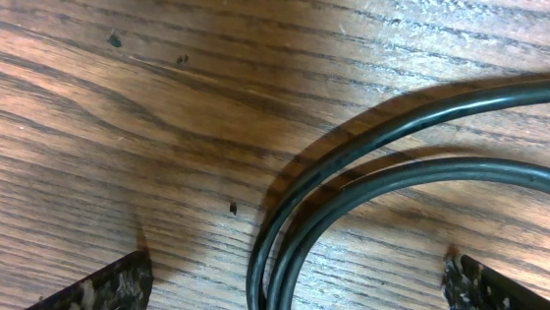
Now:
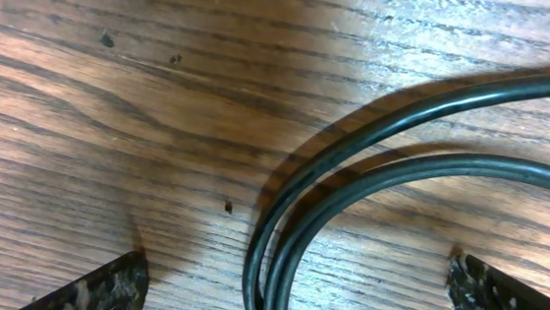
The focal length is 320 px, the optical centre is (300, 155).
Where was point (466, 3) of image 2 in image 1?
[473, 7]
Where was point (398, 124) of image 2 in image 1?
[405, 127]
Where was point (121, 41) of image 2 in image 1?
[128, 41]
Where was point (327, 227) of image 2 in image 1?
[331, 229]
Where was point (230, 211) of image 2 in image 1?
[234, 211]
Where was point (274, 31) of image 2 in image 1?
[282, 32]
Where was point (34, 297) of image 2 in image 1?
[41, 297]
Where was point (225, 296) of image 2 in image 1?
[228, 297]
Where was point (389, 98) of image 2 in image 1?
[395, 101]
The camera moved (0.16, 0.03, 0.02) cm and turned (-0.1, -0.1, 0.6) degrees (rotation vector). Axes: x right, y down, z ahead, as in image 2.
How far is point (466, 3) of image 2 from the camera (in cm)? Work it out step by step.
Match in image 1: (473, 7)
Lens distortion: small
Without the rotation = (473, 7) rotated by (0.1, 0.1, -0.6) degrees = (472, 4)
Parallax in x = 472 − 466 = 6 px, too small to triangulate
Depth by eye ≈ 7.2 cm
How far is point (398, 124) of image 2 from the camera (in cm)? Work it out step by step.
Match in image 1: (405, 127)
Lens distortion: small
Without the rotation = (405, 127) rotated by (0.1, 0.1, -0.6) degrees = (405, 125)
Parallax in x = 405 − 398 = 7 px, too small to triangulate
Depth by eye ≈ 7.8 cm
